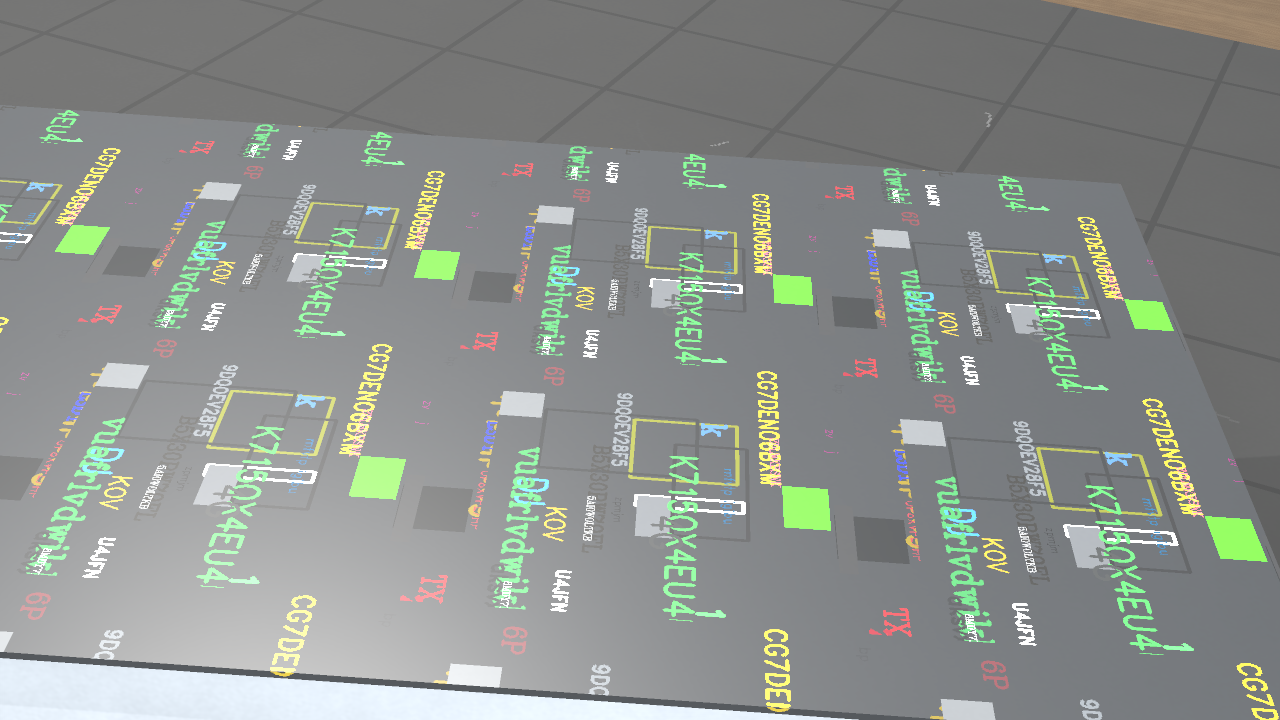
[request] Is it the point at (x=831, y=438) or the point at (x=290, y=614) that's farther from the camera? Reply in plain English.
[reply] The point at (x=831, y=438), by depth.
[request] What's the z-distance of the point at (x=1061, y=606) from the camera (mm)? Reply in plain English.
[reply] 221 millimetres from the camera.
[request] Give me the depth of the point at (x=1045, y=638). (in mm) Reply in plain English.
[reply] Roughly 216 millimetres.
[request] Is the point at (x=535, y=457) nearer to the point the photo was taken from than the point at (x=1034, y=707)? Write 1 for yes and 0 for no.
[reply] 0
